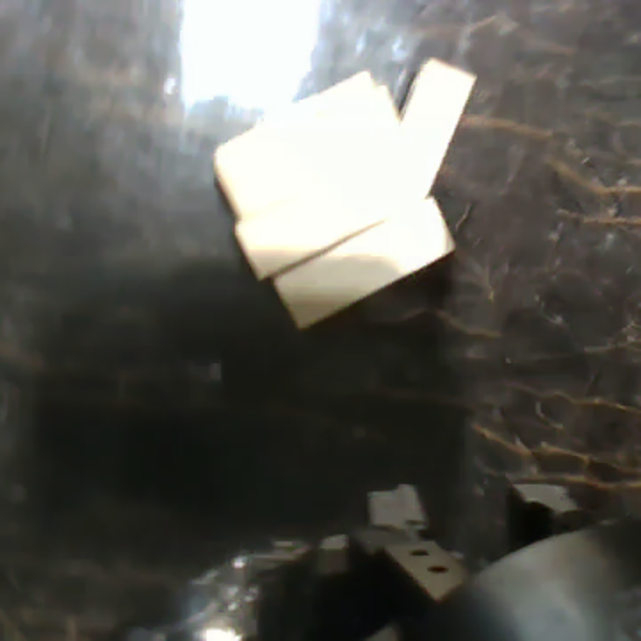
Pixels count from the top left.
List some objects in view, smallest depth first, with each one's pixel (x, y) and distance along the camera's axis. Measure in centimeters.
light wooden block: [267, 166]; 31.6 cm
light wooden block: [438, 97]; 38.1 cm

